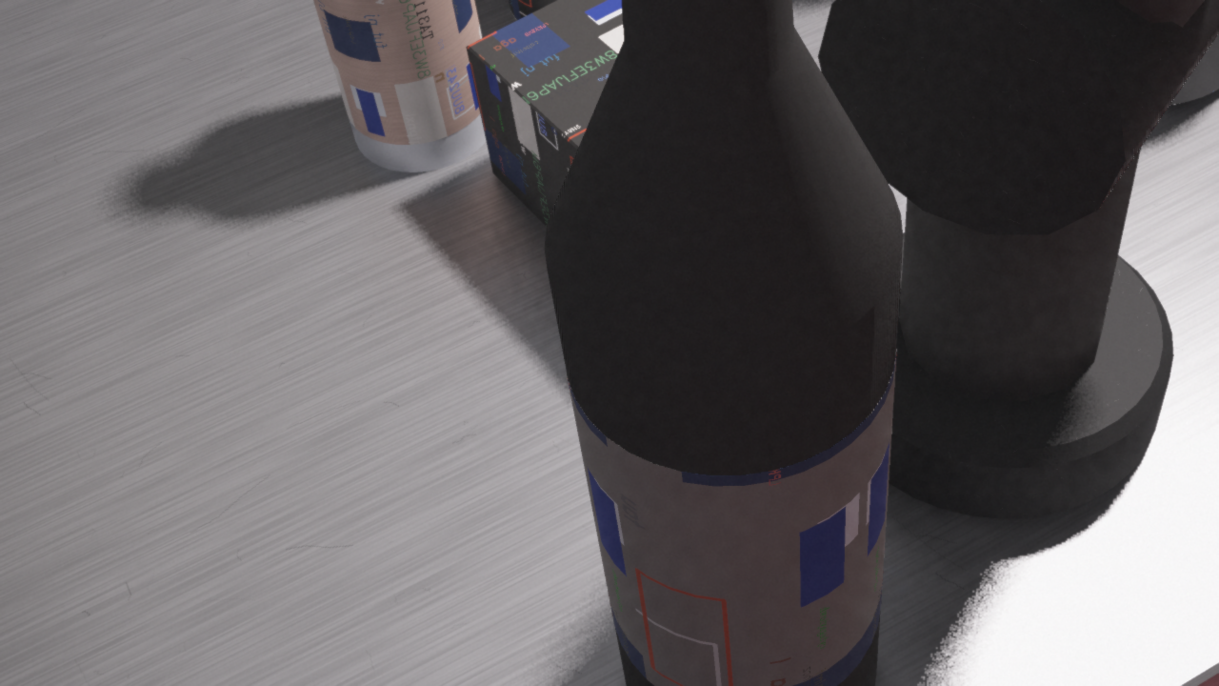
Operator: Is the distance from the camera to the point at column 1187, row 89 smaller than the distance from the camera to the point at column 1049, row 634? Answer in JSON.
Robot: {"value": false}
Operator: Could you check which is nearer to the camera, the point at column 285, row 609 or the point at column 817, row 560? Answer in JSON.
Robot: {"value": "point at column 817, row 560"}
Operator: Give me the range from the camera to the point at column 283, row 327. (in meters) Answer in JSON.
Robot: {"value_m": 0.580}
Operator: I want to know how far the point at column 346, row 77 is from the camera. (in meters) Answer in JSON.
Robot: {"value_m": 0.603}
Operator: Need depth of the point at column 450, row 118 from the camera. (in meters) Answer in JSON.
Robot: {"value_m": 0.614}
